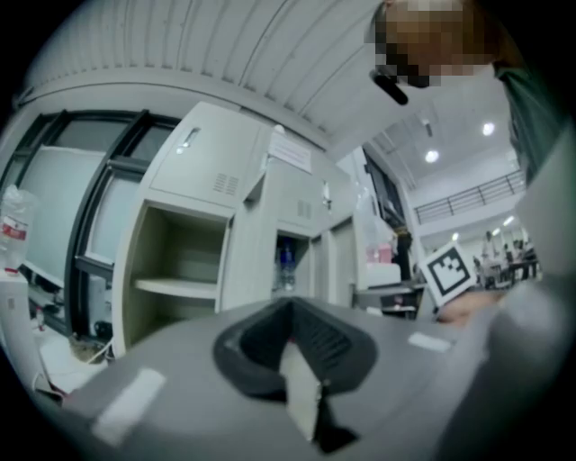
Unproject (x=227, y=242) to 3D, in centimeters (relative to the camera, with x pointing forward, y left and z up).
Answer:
(33.4, 16.2, -3.0)

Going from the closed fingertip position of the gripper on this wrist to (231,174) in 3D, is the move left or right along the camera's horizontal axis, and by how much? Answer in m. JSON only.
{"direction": "left", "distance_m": 0.188}

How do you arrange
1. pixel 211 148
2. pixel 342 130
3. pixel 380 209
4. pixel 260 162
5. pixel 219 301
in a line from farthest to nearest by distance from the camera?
pixel 380 209 > pixel 342 130 > pixel 260 162 > pixel 211 148 > pixel 219 301

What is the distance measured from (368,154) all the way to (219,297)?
4958mm

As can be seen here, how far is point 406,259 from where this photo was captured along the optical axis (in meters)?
1.20

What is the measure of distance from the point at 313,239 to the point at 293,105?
1562 mm

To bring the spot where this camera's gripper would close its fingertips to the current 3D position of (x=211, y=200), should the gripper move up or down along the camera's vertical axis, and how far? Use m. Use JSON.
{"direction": "up", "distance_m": 0.138}

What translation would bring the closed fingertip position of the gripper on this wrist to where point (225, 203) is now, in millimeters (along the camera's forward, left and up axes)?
(247, 188, 130)

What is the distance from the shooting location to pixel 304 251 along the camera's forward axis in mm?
531

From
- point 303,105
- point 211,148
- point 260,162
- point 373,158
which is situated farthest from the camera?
point 373,158

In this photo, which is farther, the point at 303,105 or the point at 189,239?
the point at 303,105

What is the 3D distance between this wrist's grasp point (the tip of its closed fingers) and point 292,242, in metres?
0.48

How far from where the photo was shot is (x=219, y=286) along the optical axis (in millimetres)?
301

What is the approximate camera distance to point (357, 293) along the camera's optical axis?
8.53 inches

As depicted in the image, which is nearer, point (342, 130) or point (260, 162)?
point (260, 162)

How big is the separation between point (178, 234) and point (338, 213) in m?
0.80

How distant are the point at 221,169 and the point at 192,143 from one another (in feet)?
0.46

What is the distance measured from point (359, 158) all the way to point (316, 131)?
129.7 centimetres

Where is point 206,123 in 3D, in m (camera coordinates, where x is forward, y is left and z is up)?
(0.369, 0.301, 0.390)

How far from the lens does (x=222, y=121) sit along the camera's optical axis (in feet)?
1.33

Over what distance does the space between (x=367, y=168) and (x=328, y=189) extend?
7.133 ft

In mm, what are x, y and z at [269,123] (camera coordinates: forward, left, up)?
(1185, 208, 1117)

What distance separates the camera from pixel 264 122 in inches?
45.53

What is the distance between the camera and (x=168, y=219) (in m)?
0.45

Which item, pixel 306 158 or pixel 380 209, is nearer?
pixel 306 158

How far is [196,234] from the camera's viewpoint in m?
0.62

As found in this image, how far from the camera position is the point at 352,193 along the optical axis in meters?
0.74
